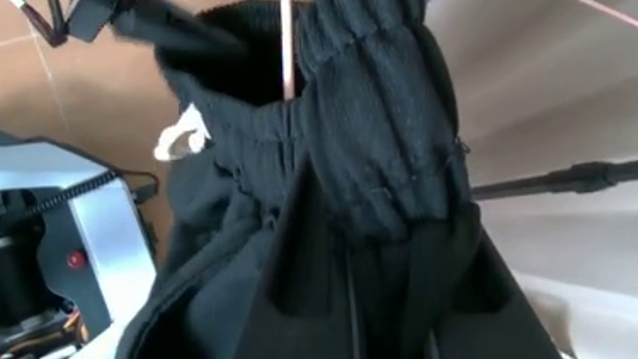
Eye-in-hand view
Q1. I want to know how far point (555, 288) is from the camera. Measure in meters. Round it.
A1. 1.07 m

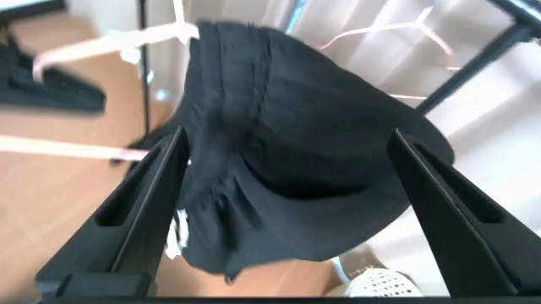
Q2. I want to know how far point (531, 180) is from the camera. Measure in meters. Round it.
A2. 0.55 m

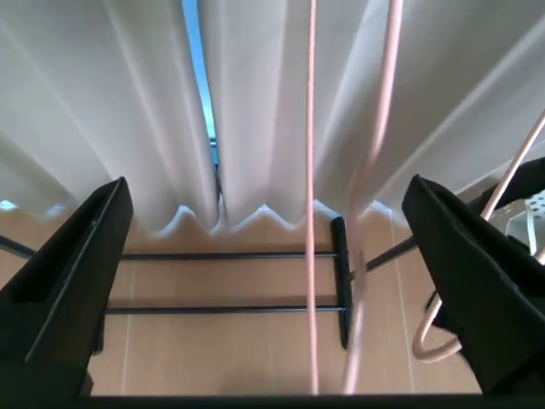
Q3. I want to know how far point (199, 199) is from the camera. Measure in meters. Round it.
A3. 1.01 m

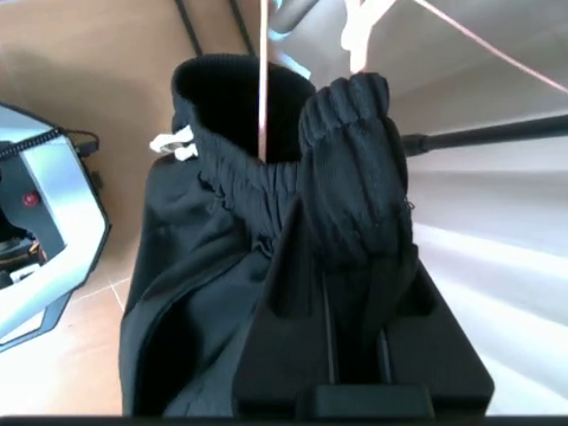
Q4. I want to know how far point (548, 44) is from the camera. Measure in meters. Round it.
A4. 0.51 m

